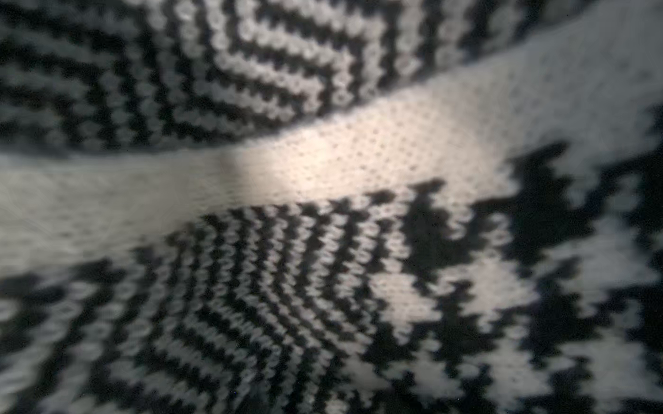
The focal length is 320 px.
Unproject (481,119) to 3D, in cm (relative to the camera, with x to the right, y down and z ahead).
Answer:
(3.4, -1.8, 7.7)

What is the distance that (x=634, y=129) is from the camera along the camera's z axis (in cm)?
6.9

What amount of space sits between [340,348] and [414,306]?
2.6 centimetres

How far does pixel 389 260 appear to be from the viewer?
86 mm

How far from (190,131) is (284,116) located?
0.028 metres

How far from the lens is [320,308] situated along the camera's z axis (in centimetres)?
9.5

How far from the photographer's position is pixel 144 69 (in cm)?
8.4

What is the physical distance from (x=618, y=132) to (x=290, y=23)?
0.076 metres

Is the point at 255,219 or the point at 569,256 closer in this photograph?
the point at 569,256

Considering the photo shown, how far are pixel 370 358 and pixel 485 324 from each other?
32 millimetres

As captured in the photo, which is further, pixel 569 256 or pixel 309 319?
pixel 309 319

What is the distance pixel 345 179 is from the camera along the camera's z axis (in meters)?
0.088

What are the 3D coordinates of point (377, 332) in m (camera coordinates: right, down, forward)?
(0.013, 0.034, 0.090)

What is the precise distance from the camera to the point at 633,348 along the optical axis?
0.071 m

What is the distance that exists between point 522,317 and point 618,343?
0.060 ft

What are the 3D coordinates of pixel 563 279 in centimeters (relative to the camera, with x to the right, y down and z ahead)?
(5.2, 1.5, 7.5)

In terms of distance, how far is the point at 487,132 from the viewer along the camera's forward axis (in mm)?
77

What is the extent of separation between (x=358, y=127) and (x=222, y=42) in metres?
0.041

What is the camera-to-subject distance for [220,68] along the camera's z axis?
0.285 ft

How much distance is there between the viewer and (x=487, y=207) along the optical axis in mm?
78
